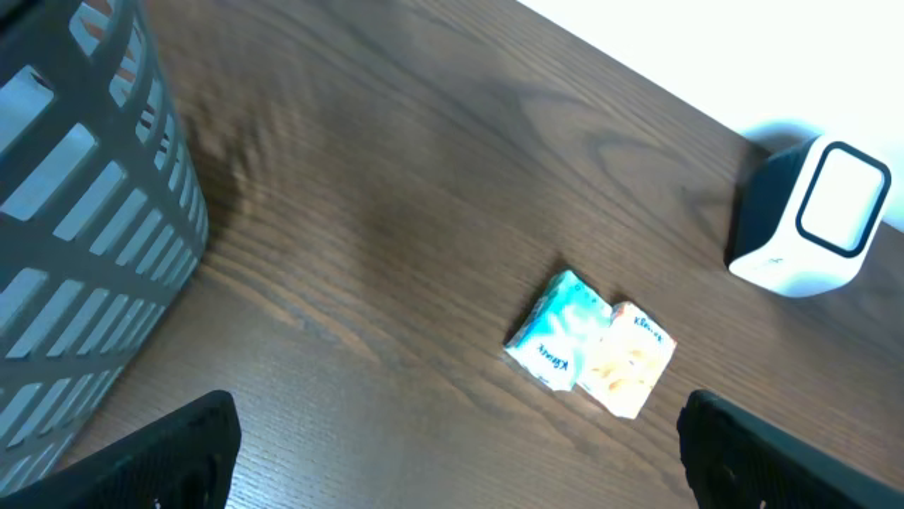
The straight-line distance between the gripper tips and the grey slatted basket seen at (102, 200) is 7 inches.
